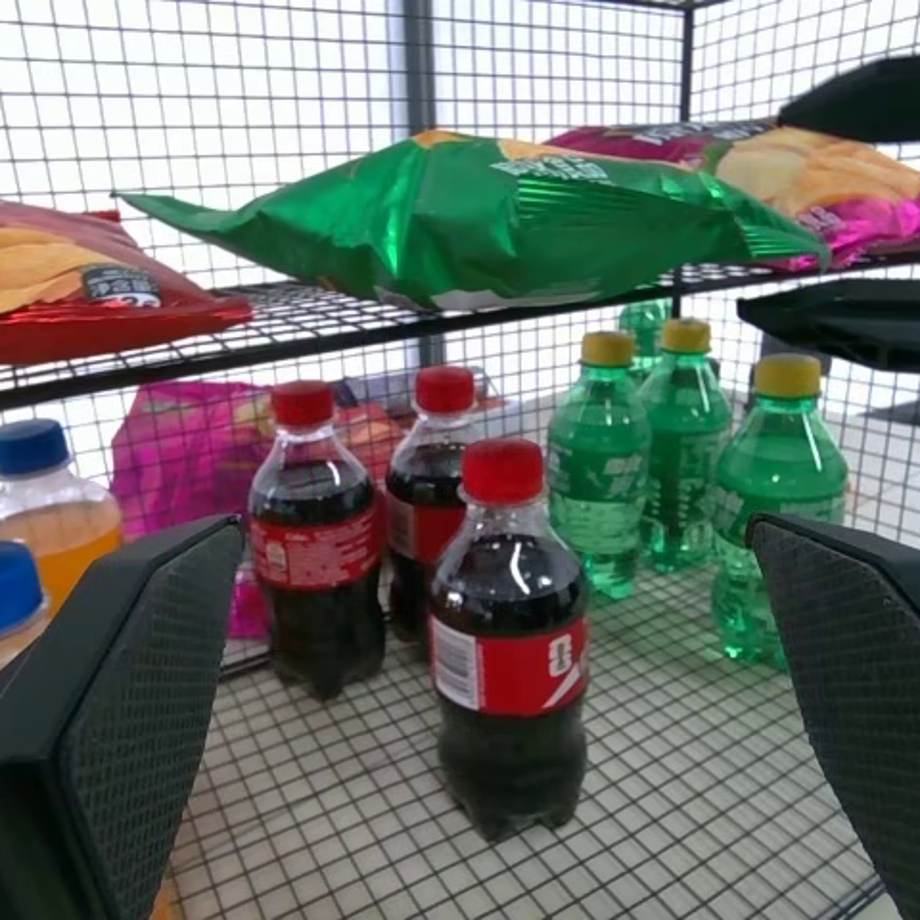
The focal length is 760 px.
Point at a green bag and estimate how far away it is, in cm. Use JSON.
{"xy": [451, 221], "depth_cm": 19.9}
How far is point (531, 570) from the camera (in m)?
0.28
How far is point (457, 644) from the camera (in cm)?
27.9
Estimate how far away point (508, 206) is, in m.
0.20
